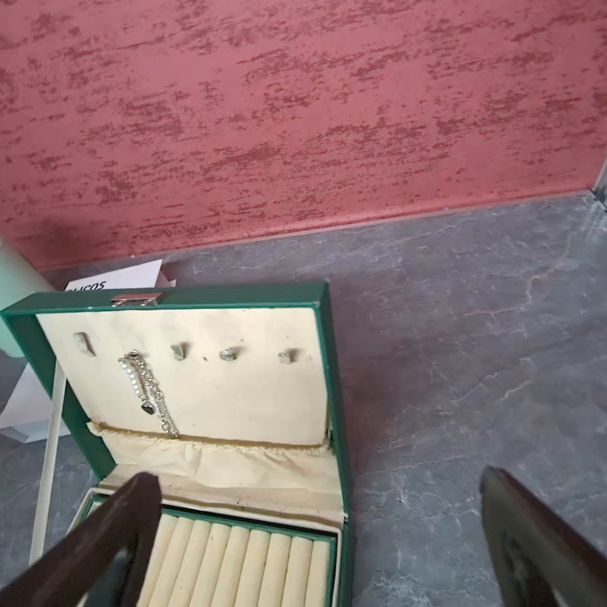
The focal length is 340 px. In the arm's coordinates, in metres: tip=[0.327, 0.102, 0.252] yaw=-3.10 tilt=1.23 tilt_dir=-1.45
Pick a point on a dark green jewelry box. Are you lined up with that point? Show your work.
Dark green jewelry box: pixel (265, 308)
Where the gripper would land if it went straight down: (382, 589)
Gap right in the image ≈ -0.037 m
Gap up in the image ≈ 0.098 m
Image right, in the arm's axes = (cos(yaw), sin(yaw)) = (cos(-3.10), sin(-3.10)) = (-0.999, -0.042)
Image up, in the arm's axes = (-sin(yaw), cos(yaw)) = (0.042, -0.999)
Move = gap right × image right + gap up × image up = -0.037 × (-0.999, -0.042) + 0.098 × (0.042, -0.999) = (0.041, -0.096) m
New position = tip + move = (0.327, 0.102) + (0.041, -0.096) = (0.368, 0.006) m
Length of the move = √(0.041² + (-0.096)²) = 0.104 m
Lined up (within 0.02 m)? 0.104 ≥ 0.02, so no
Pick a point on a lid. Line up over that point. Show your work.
Lid: pixel (234, 348)
Where the gripper would land if it went straight down: (382, 589)
Gap right in the image ≈ -0.071 m
Gap up in the image ≈ 0.102 m
Image right, in the arm's axes = (cos(yaw), sin(yaw)) = (cos(-3.10), sin(-3.10)) = (-0.999, -0.042)
Image up, in the arm's axes = (-sin(yaw), cos(yaw)) = (0.042, -0.999)
Move = gap right × image right + gap up × image up = -0.071 × (-0.999, -0.042) + 0.102 × (0.042, -0.999) = (0.075, -0.099) m
New position = tip + move = (0.327, 0.102) + (0.075, -0.099) = (0.402, 0.003) m
Length of the move = √(0.075² + (-0.099)²) = 0.124 m
Already lined up (within 0.02 m)? 0.124 ≥ 0.02, so no
